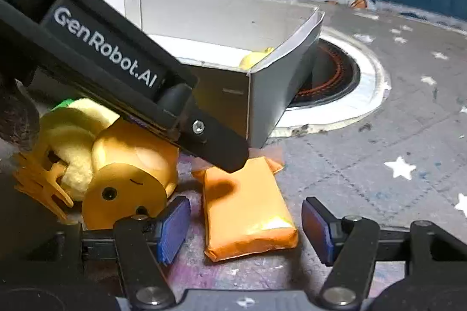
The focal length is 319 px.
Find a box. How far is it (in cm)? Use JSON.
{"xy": [267, 91], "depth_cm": 20.3}
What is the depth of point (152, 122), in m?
0.086
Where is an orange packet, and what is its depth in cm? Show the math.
Position in the image: (246, 206)
Endpoints: (204, 214), (283, 201)
Size in the image = √((283 − 204)² + (214 − 201)²) = 80 px
Physical size ≈ 4.1 cm
Distance = focal length × physical size / size in the image = 319 × 4.1 / 80 = 16.3 cm
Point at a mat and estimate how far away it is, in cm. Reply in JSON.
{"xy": [417, 122], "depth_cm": 26.6}
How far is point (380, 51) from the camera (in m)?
0.405
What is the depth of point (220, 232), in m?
0.149
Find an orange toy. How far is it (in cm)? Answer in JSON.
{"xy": [130, 176], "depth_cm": 13.1}
